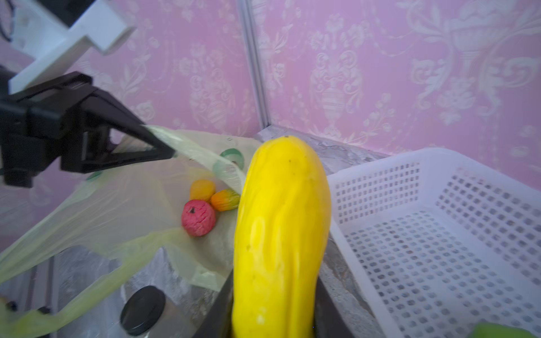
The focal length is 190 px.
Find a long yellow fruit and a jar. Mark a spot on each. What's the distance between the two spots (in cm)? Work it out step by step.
Long yellow fruit: at (281, 234), depth ≈ 6.6 cm
Jar: at (143, 310), depth ≈ 21.2 cm
Difference across the image ≈ 19.6 cm
Depth difference = 21.2 − 6.6 = 14.6 cm
Straight-line distance = √(difference across the image² + depth difference²) = √(19.6² + 14.6²) = 24.4 cm
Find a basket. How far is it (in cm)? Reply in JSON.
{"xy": [380, 163], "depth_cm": 33.9}
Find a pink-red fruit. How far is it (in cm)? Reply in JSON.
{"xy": [198, 217], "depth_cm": 38.2}
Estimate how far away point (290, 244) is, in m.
0.07
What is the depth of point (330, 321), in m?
0.06
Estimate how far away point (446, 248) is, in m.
0.30
